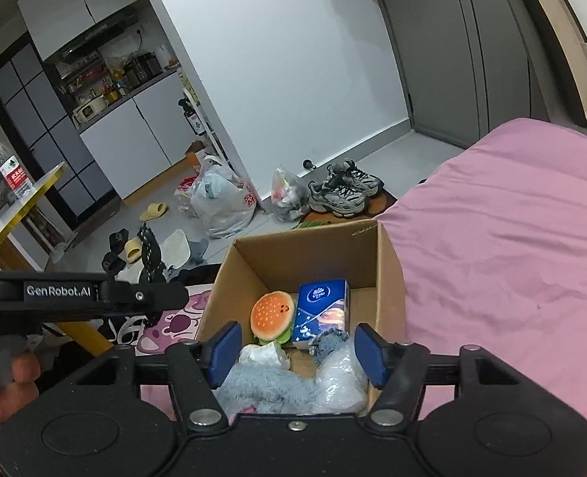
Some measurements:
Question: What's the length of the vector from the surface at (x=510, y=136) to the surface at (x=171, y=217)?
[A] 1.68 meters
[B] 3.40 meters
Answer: A

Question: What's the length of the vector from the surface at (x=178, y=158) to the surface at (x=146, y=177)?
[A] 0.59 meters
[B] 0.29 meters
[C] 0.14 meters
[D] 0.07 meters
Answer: B

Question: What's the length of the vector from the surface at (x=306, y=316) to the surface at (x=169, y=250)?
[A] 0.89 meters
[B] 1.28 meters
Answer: B

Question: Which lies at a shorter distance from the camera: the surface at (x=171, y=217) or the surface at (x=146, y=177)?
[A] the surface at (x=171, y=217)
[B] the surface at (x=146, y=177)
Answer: A

